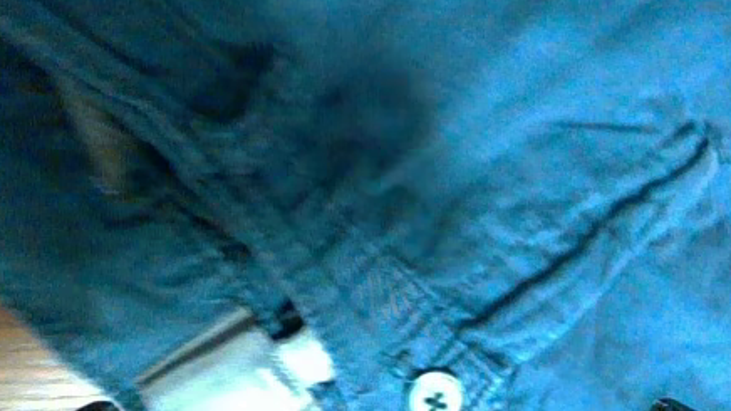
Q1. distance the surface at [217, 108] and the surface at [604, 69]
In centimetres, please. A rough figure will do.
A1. 14 cm

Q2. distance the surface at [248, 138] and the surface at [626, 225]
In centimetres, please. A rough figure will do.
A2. 14 cm

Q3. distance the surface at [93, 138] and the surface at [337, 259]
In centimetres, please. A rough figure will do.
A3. 7 cm

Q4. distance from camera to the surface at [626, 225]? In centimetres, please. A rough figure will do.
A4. 20 cm

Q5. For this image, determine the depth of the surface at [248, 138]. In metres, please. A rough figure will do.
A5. 0.14 m

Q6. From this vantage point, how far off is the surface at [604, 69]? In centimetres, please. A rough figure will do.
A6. 20 cm

